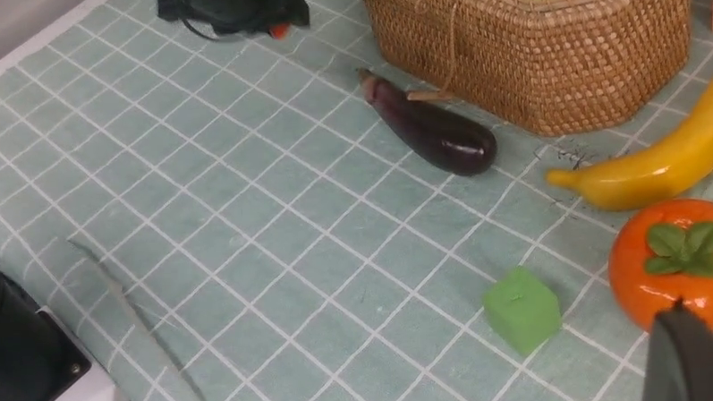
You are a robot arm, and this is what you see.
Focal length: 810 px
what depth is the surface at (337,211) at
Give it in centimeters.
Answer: 64.5
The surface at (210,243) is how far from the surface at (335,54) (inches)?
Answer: 9.1
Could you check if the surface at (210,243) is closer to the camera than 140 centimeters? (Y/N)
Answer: Y.
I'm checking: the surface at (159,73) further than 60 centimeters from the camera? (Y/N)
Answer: Y.
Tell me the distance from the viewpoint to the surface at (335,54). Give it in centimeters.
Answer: 77.8
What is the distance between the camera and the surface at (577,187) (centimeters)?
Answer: 56.6
